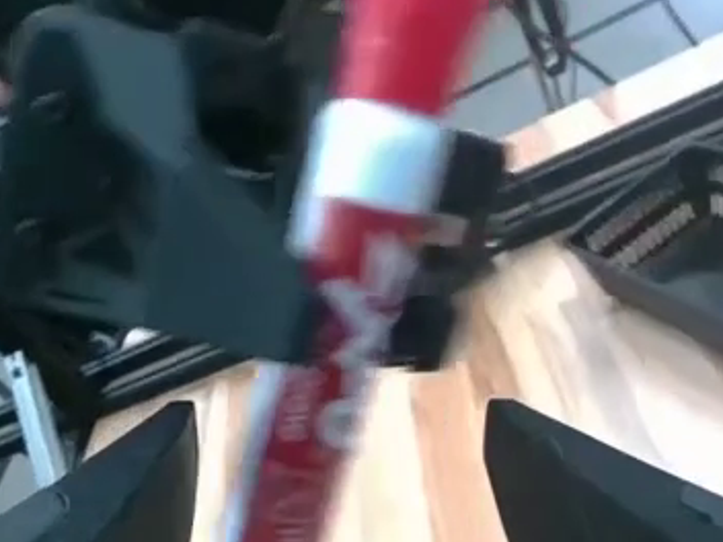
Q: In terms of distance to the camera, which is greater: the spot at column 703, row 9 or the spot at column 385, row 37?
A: the spot at column 703, row 9
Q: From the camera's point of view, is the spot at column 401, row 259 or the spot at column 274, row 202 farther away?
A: the spot at column 274, row 202
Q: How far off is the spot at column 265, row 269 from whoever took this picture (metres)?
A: 0.093 m
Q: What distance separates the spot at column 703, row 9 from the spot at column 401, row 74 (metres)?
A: 2.697 m
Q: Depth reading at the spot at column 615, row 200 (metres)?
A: 0.452 m
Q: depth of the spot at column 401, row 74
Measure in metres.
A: 0.090 m
